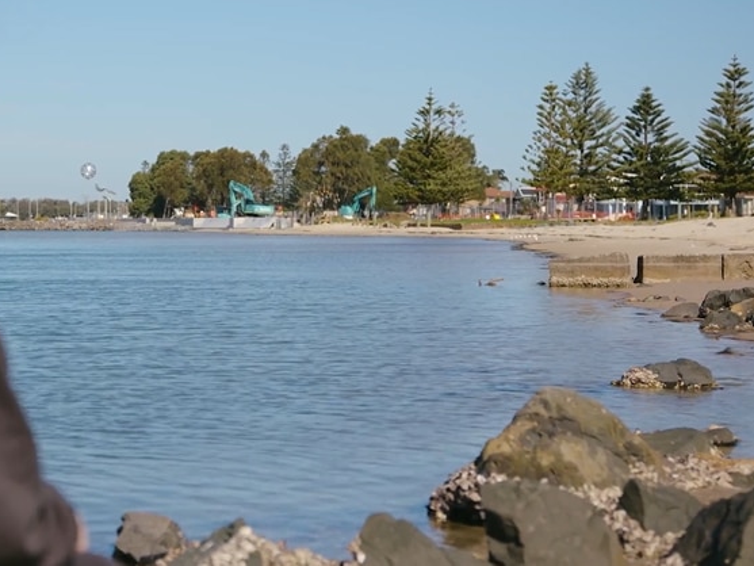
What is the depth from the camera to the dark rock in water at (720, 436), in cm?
904.7
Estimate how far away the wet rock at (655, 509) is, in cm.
612.1
